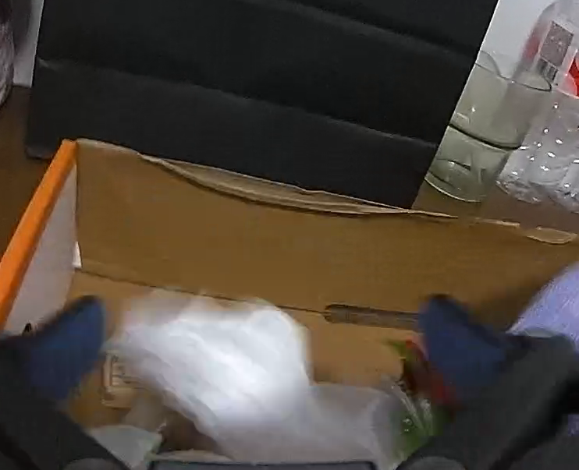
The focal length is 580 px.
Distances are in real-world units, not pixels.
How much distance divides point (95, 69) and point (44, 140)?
5.5 centimetres

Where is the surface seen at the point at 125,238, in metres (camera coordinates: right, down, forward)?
(-0.073, 0.003, 0.254)

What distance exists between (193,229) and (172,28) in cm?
12.1

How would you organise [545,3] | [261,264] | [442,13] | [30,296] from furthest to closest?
[545,3] > [442,13] > [261,264] > [30,296]

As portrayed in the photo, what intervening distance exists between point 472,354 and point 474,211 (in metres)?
0.346

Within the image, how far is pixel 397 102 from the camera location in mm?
336

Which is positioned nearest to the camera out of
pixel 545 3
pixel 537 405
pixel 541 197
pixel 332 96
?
pixel 537 405

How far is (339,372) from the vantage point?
26.4cm

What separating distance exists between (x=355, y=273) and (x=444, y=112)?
0.423ft

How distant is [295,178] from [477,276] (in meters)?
0.129

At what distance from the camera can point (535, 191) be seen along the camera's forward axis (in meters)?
0.484

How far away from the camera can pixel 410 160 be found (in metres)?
0.359

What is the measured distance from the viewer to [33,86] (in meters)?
0.305

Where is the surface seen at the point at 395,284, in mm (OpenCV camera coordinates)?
(52, 25, 285)

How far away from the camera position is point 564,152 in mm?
457

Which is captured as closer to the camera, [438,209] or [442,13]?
[442,13]

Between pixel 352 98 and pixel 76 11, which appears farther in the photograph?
pixel 352 98

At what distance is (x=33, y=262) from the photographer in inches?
6.97

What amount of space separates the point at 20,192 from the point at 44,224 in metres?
0.131

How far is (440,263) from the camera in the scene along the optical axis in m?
0.280

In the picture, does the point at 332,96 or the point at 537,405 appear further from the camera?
the point at 332,96

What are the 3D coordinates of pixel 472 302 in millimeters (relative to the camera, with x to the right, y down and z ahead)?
(97, 38, 300)

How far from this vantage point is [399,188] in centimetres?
37.0
